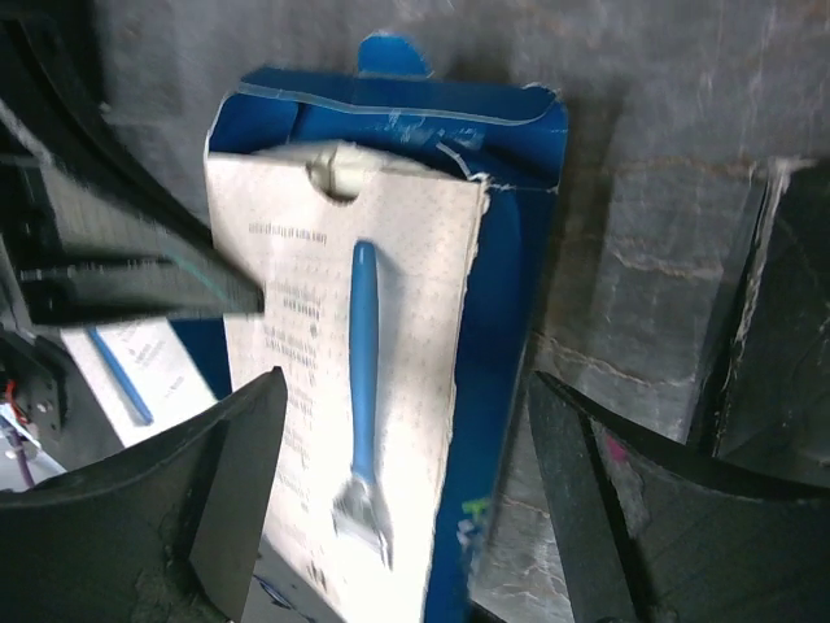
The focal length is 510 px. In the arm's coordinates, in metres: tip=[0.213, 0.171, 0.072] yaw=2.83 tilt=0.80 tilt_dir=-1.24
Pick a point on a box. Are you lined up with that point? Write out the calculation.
Box: pixel (497, 135)
Where the gripper would land, going straight down: (428, 369)
Error right in the image ~ 0.014 m
Error up in the image ~ 0.070 m
Image right, in the arm's axes = (cos(yaw), sin(yaw)) = (cos(2.83), sin(2.83)) = (-0.952, 0.307)
Image up, in the arm's axes = (-sin(yaw), cos(yaw)) = (-0.307, -0.952)
Move = error right * image right + error up * image up = 0.014 * (-0.952, 0.307) + 0.070 * (-0.307, -0.952) = (-0.035, -0.062) m
New position = tip + move = (0.213, 0.171) + (-0.035, -0.062) = (0.178, 0.109) m
Length of the move = sqrt((-0.035)**2 + (-0.062)**2) = 0.071 m
Lined up (within 0.02 m)? 0.071 >= 0.02, so no
